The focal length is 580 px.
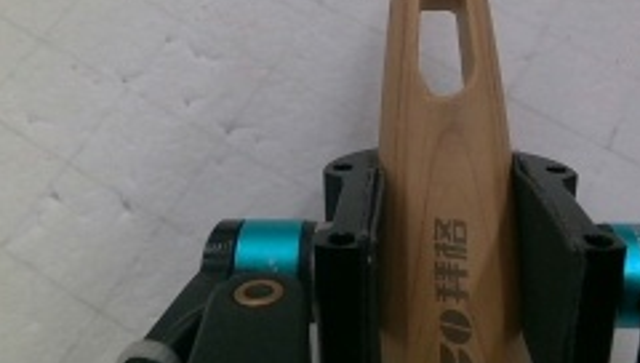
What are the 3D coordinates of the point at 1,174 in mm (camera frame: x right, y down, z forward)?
(-63, -1, 122)

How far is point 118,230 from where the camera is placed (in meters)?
0.117

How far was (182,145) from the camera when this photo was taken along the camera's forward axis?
0.121 meters

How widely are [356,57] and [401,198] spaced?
0.056m

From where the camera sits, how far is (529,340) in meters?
0.075

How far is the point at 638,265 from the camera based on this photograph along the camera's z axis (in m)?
0.068

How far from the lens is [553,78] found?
0.120 m

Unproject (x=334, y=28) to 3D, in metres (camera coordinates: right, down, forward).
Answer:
(0.003, -0.034, 0.128)

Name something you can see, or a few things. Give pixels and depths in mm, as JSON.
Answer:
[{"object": "wooden handle", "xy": [446, 254], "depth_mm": 73}]

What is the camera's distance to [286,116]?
0.122 metres

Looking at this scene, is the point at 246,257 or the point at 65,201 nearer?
the point at 246,257

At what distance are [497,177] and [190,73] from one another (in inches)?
2.96

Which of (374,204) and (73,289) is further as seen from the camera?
(73,289)

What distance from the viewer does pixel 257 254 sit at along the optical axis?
7.6cm

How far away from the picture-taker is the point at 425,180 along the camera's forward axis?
0.250 ft

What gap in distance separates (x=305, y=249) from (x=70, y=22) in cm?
9.0

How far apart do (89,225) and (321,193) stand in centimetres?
4.5
